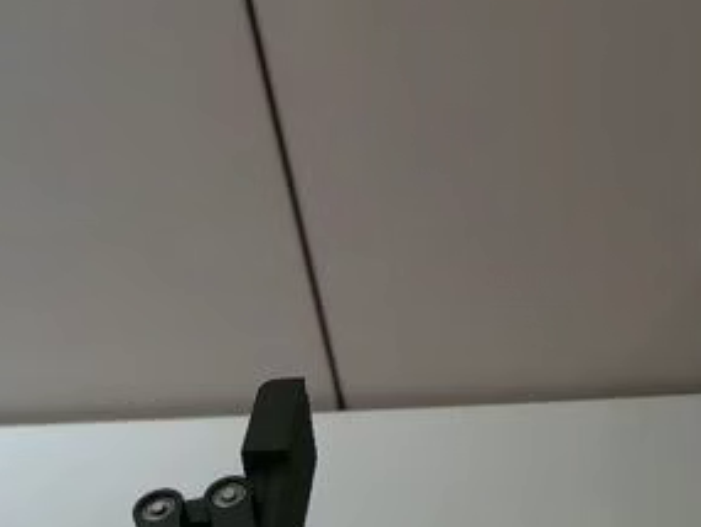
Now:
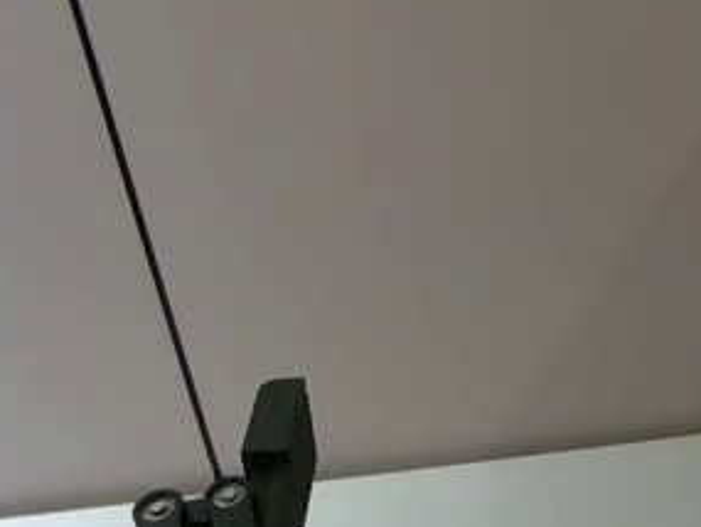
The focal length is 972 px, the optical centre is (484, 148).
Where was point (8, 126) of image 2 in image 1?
[150, 39]
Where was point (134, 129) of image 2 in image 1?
[273, 46]
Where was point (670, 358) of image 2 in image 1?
out of view
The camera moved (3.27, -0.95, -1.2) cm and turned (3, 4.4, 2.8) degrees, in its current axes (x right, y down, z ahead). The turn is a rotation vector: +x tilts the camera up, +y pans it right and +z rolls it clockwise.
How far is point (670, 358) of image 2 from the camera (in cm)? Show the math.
Match in image 1: out of view, so can't triangulate
Depth by eye ~ 53.5 cm
